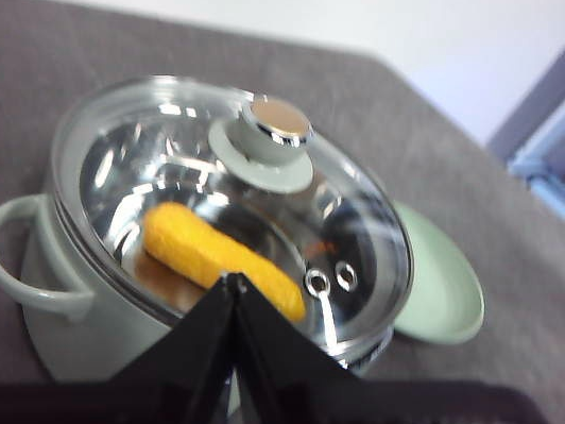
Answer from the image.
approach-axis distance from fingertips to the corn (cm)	19
